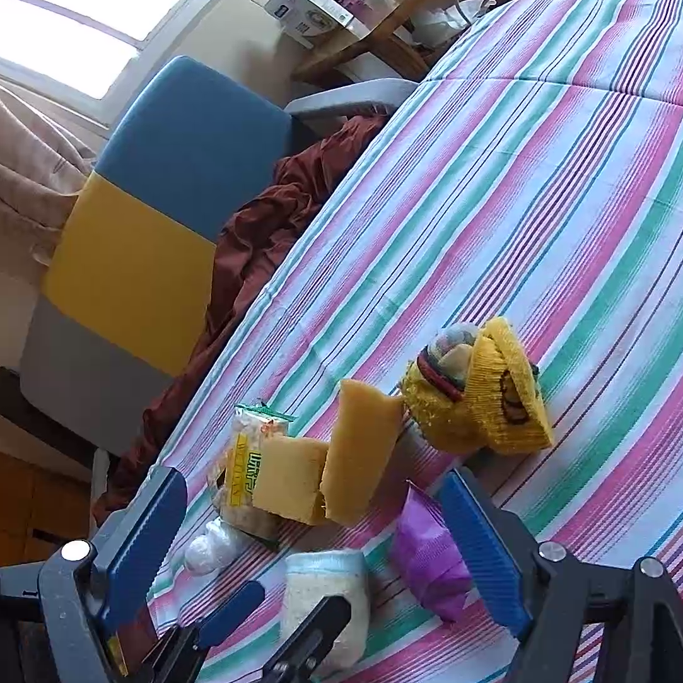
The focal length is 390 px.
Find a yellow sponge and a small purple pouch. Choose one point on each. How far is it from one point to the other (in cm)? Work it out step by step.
Yellow sponge: at (364, 434), depth ≈ 18.4 cm
Small purple pouch: at (424, 553), depth ≈ 14.3 cm
Difference across the image ≈ 5.0 cm
Depth difference = 18.4 − 14.3 = 4.1 cm
Straight-line distance = √(difference across the image² + depth difference²) = √(5.0² + 4.1²) = 6.5 cm
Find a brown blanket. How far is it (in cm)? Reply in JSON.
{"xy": [259, 234], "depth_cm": 60.0}
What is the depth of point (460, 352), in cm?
16.0
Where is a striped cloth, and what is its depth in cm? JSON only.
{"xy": [581, 175], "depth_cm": 18.2}
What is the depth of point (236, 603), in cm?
20.9
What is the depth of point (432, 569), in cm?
13.7
